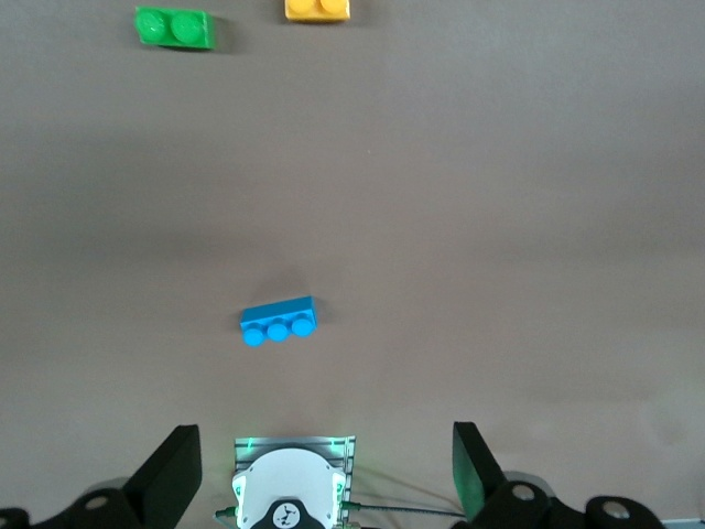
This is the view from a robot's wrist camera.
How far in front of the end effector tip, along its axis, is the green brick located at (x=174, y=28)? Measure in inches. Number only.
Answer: 10.0
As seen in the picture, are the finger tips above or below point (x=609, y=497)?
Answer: above
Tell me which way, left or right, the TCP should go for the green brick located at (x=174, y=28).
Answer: left
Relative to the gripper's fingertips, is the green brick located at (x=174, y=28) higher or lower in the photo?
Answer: higher
